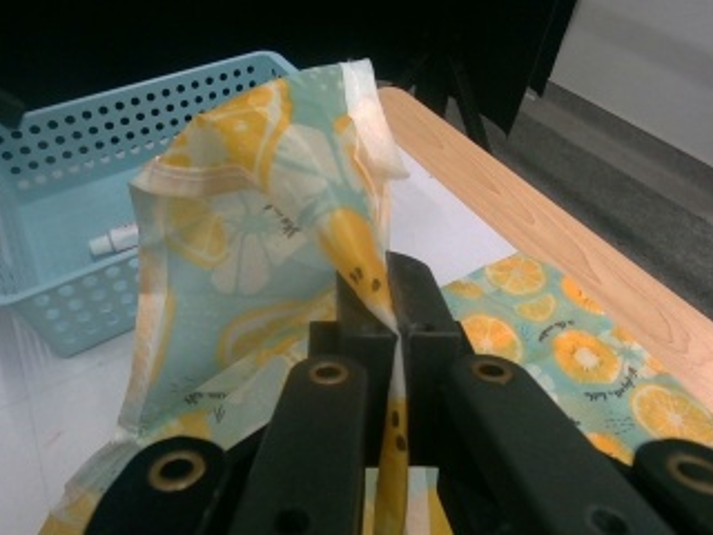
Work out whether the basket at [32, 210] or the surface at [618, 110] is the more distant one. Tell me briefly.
The surface at [618, 110] is more distant.
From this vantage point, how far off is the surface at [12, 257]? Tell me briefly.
353 millimeters.
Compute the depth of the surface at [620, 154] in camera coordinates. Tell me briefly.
It's 1588 millimeters away.
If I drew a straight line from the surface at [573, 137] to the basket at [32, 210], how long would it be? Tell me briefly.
It comes to 1632 millimeters.
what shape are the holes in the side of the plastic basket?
they're round.
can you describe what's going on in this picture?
a dark gripper is pinching a thin patterned sheet or pouch with yellow fruit on a light blue-green background. behind it on a white surface is a light blue plastic basket with a small white item inside, and another fruit-print piece lies to the right. a light wooden edge runs along the right side, with a grey floor beyond it.
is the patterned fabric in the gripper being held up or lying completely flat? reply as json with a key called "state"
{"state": "held up"}
